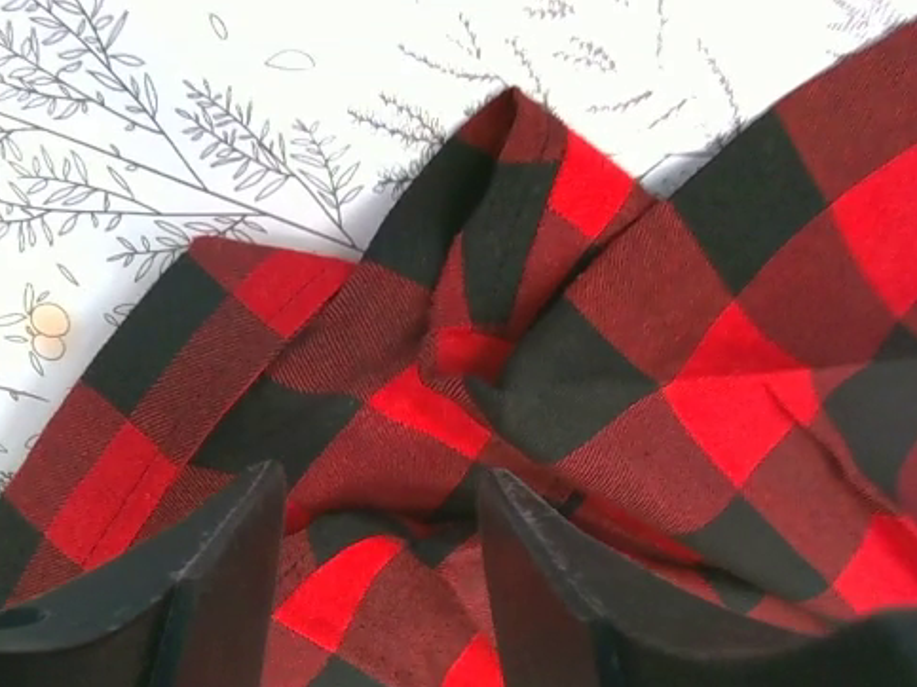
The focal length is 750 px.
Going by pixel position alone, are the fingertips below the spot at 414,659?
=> Nope.
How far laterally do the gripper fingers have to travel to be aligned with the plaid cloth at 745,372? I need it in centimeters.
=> I'd say 9.2 cm right.
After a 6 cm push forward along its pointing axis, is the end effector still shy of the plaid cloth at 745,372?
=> Nope.
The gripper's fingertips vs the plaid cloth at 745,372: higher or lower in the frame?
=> In the frame, the gripper's fingertips appear lower than the plaid cloth at 745,372.
